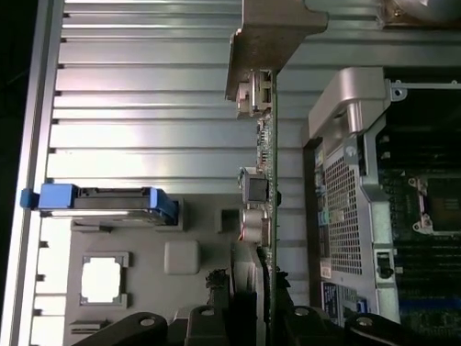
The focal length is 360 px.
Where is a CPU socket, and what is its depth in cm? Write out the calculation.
Pixel: (452, 208)
Endpoints: (447, 174), (452, 234)
Size in pixels = sqrt((452 - 447)^2 + (234 - 174)^2) = 60 px
Physical size ≈ 7.3 cm
Distance from the camera = focal length * physical size / size in pixels = 360 * 7.3 / 60 = 43.8 cm
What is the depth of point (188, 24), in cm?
51.4
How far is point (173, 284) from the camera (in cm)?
43.3
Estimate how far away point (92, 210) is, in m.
0.30
